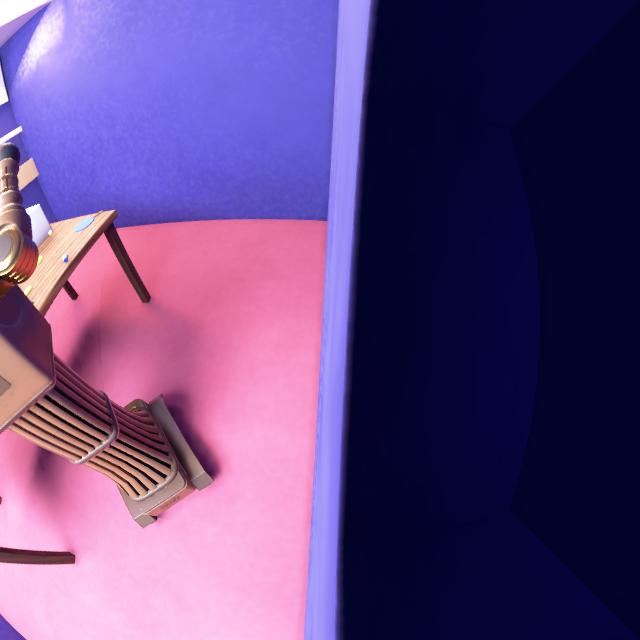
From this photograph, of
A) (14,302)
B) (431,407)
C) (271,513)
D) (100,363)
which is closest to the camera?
(431,407)

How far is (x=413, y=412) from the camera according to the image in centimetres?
27.3

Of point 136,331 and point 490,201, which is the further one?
point 136,331

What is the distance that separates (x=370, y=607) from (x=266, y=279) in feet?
6.17

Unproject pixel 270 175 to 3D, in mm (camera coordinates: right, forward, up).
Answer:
(-406, 2065, 1186)

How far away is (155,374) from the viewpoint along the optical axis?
1448mm

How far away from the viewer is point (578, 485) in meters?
0.06

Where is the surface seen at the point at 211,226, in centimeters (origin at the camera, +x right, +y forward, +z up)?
(-100.2, 235.4, 86.3)

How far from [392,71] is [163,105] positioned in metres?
2.16

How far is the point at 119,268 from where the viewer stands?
2.02 m

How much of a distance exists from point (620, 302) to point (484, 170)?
5.05 inches

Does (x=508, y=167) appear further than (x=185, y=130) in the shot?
No

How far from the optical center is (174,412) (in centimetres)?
132.0

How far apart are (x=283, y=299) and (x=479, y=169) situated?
1711mm

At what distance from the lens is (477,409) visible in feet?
0.50

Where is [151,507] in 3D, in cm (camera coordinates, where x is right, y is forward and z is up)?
(-71.2, 84.4, -79.2)

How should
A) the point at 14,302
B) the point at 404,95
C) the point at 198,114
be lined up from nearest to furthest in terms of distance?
the point at 404,95
the point at 14,302
the point at 198,114

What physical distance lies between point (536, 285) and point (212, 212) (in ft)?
8.83

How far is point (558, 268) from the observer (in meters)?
0.09

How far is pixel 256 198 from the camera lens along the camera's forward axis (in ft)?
7.36

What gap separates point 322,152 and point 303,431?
193.6 cm

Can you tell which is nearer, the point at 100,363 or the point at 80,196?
the point at 100,363

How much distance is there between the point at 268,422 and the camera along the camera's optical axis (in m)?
1.33
